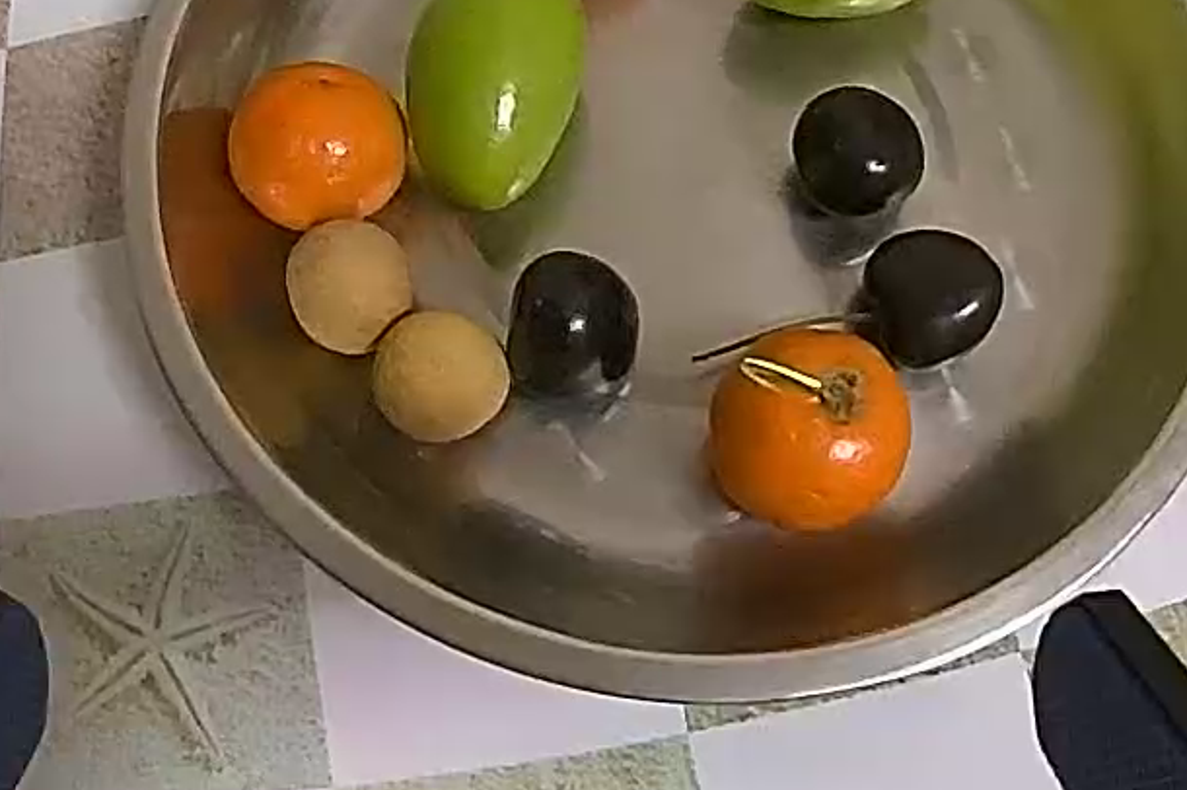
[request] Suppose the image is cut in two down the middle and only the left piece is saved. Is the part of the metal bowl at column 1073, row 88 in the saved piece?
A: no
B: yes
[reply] A
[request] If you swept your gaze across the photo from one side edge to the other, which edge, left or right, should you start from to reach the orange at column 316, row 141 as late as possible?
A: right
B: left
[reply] A
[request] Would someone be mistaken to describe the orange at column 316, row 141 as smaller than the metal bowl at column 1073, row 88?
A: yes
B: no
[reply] B
